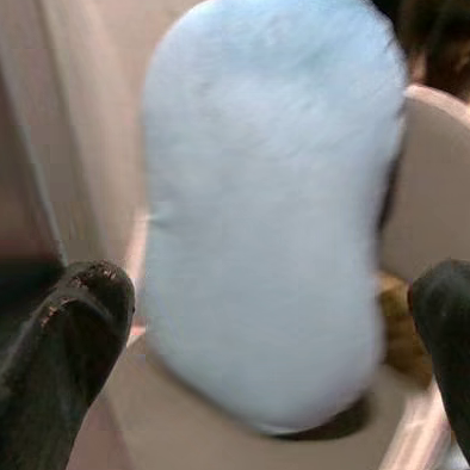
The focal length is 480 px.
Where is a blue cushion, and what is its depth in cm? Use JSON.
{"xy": [270, 198], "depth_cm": 43.9}
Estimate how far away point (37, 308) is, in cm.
7.2
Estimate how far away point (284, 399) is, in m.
0.461
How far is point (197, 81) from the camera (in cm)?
45.7
